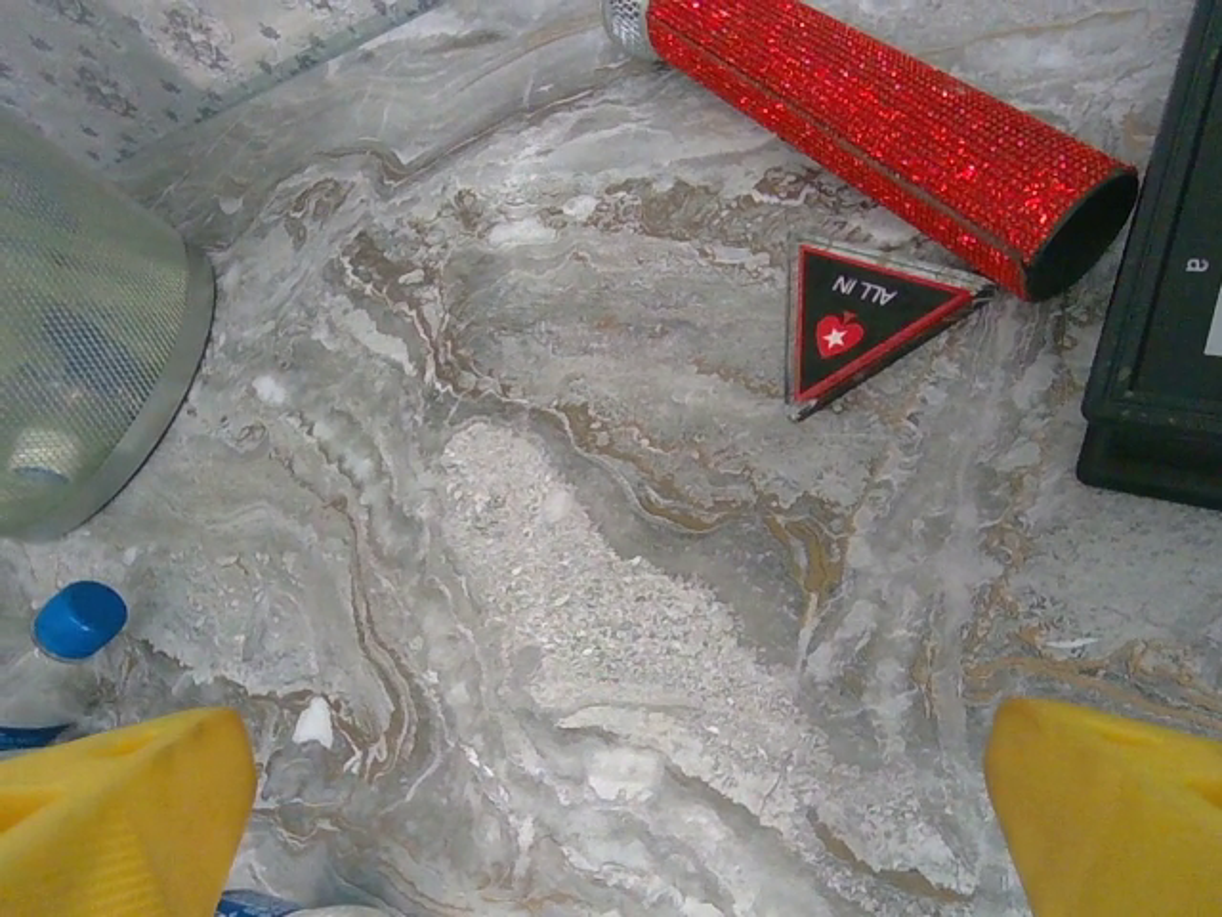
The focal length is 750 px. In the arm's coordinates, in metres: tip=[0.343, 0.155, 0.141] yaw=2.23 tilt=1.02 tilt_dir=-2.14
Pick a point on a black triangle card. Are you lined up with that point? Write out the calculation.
Black triangle card: pixel (863, 306)
Spot straight below the gripper: (852, 793)
Offset right in the image ≈ 0.028 m
Offset up in the image ≈ 0.135 m
Image right, in the arm's axes = (cos(yaw), sin(yaw)) = (cos(2.23), sin(2.23)) = (-0.612, 0.790)
Image up, in the arm's axes = (-sin(yaw), cos(yaw)) = (-0.790, -0.612)
Move = offset right × image right + offset up × image up = 0.028 × (-0.612, 0.790) + 0.135 × (-0.790, -0.612) = (-0.124, -0.060) m
New position = tip + move = (0.343, 0.155) + (-0.124, -0.060) = (0.219, 0.095) m
Length of the move = √((-0.124)² + (-0.060)²) = 0.138 m
Lined up (within 0.02 m)? 0.138 ≥ 0.02, so no
